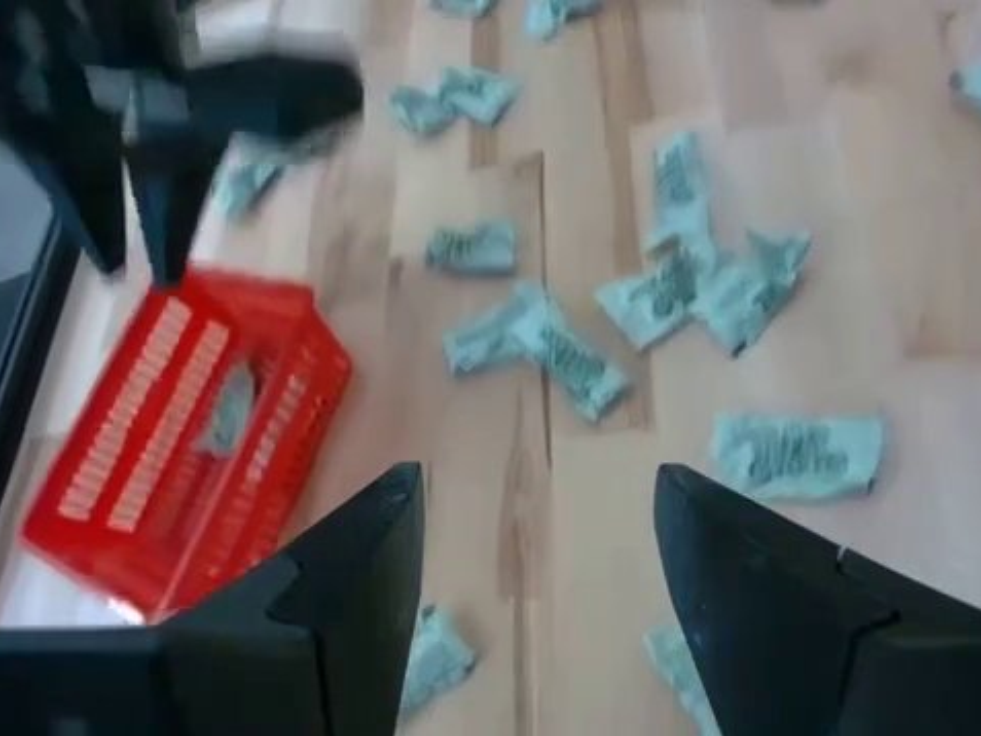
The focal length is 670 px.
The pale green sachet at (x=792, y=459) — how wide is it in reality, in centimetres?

Approximately 2.9 cm

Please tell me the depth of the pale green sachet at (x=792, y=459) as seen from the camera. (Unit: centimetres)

Approximately 23.0 cm

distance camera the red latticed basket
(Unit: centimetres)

Approximately 34.7 cm

